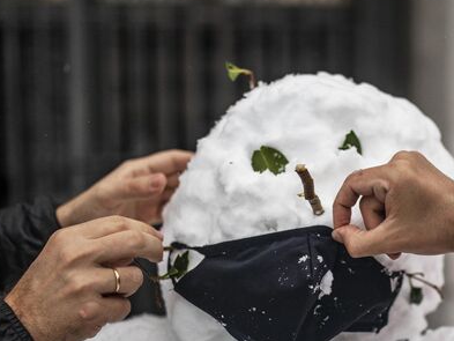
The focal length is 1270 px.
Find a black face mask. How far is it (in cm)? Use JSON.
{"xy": [288, 290], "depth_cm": 102.1}
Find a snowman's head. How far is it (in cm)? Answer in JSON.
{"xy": [311, 145], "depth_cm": 106.2}
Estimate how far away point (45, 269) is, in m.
1.014
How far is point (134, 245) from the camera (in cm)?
102.7
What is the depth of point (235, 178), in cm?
104.9
